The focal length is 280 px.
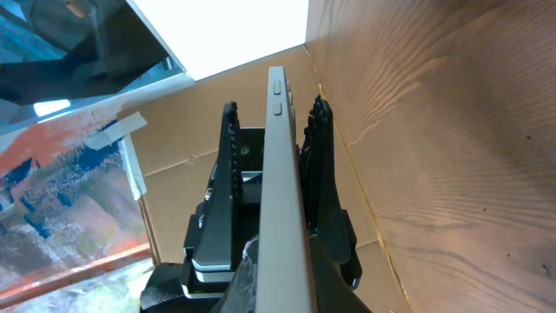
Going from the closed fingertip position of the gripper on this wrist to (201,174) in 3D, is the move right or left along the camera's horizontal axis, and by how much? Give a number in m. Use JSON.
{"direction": "left", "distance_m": 0.211}

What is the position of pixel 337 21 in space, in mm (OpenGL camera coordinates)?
(119, 257, -538)

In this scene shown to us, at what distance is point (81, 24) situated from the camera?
59.3cm

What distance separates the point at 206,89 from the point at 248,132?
656 mm

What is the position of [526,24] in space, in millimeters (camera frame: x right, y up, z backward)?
(179, 93, -200)

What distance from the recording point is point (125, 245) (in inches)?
31.02

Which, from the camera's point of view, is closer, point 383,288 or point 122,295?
point 383,288

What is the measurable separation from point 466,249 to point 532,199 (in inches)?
6.13

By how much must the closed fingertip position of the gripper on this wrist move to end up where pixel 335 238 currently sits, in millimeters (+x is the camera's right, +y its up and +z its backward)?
(28, -4, -35)

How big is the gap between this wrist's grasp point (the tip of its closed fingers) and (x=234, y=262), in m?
0.047

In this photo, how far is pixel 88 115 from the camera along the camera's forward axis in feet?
2.783

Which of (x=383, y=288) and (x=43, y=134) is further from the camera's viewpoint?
(x=43, y=134)

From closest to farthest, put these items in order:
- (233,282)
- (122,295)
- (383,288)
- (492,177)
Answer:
1. (233,282)
2. (492,177)
3. (383,288)
4. (122,295)

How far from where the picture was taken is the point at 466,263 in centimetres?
38.2

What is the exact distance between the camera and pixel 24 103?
2.823ft

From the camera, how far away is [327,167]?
0.125m

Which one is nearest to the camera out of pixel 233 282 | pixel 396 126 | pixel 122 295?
pixel 233 282

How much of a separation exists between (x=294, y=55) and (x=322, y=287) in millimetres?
841

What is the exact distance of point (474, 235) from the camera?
0.343 m

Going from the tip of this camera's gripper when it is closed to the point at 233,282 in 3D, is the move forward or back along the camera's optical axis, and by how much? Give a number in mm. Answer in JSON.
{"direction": "back", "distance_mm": 28}

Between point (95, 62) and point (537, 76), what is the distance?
991mm

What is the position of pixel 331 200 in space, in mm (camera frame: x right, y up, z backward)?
(25, -20, -127)

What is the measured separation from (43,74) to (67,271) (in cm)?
57.3

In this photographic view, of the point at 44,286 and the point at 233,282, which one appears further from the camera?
the point at 44,286

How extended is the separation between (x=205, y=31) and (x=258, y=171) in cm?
60.7

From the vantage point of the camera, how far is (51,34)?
0.596 m

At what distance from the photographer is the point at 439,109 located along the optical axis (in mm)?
328
